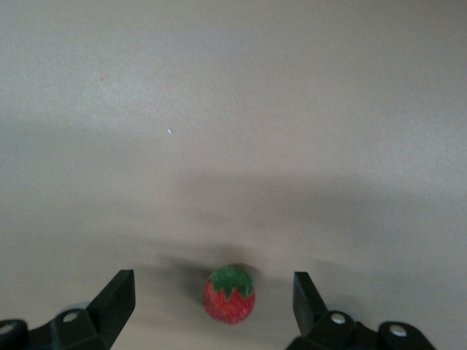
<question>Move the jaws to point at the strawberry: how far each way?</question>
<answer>0.3 inches to the right, 0.3 inches down</answer>
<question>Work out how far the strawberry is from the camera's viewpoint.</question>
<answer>6.5 inches</answer>
